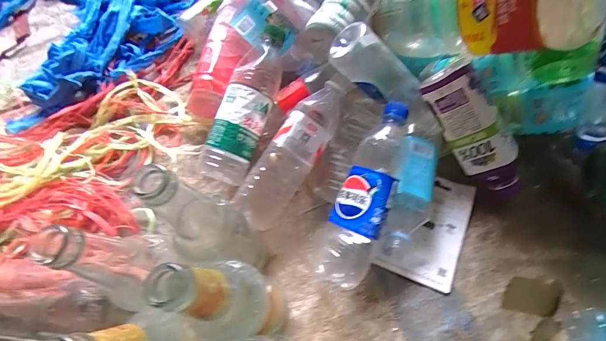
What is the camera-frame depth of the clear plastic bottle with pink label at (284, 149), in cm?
45.4
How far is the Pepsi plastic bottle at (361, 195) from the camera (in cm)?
42.9
